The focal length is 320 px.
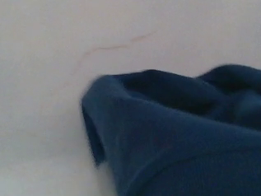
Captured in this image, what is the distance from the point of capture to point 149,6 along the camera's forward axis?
0.33 metres

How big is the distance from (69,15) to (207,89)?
14.9cm

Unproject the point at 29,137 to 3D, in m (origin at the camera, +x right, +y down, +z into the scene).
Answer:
(-0.081, 0.032, 0.270)

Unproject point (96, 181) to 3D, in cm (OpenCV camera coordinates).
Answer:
(-2.6, 6.6, 26.0)

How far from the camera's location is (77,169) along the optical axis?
10.34 inches

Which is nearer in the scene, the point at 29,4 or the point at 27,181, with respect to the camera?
the point at 27,181

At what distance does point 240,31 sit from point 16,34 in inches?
8.58

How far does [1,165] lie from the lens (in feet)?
0.85

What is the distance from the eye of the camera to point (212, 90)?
0.27 m

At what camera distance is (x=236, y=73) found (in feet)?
0.95

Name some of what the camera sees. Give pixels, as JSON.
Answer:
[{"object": "t-shirt", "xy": [240, 143]}]

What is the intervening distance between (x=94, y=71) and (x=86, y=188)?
103mm

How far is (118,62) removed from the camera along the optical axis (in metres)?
0.30

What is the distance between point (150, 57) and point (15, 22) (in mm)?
129

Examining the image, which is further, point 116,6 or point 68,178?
point 116,6

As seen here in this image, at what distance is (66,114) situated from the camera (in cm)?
27.9

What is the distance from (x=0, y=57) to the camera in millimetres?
295

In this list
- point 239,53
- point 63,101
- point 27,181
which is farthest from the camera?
point 239,53
